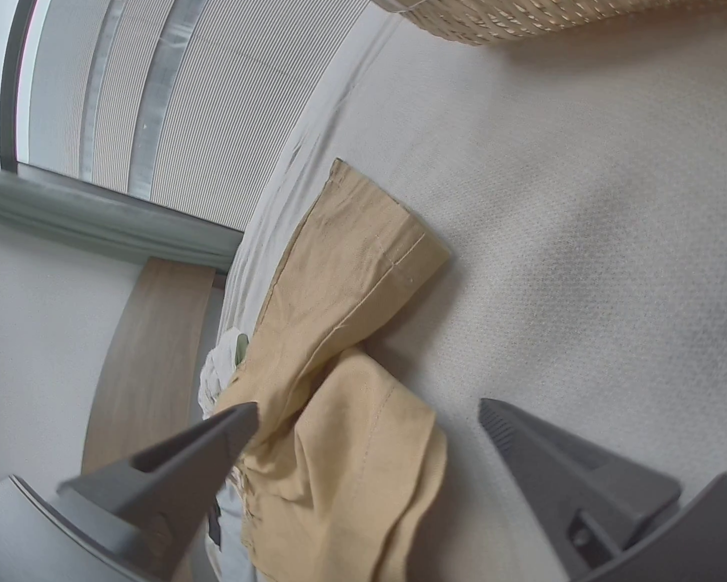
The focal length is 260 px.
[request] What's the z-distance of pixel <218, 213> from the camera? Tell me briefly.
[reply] Relative to the camera, pixel <218, 213> sits at a depth of 120.5 centimeters.
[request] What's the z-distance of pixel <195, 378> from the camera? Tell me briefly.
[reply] Relative to the camera, pixel <195, 378> sits at a depth of 94.4 centimeters.
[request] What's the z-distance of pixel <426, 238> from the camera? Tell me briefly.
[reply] Relative to the camera, pixel <426, 238> sits at a depth of 10.1 centimeters.
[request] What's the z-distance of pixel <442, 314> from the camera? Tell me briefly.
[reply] Relative to the camera, pixel <442, 314> sits at a depth of 11.1 centimeters.
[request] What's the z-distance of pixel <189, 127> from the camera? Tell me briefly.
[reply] Relative to the camera, pixel <189, 127> sits at a depth of 87.5 centimeters.
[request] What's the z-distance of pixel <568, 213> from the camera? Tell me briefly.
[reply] Relative to the camera, pixel <568, 213> sits at a depth of 6.9 centimeters.
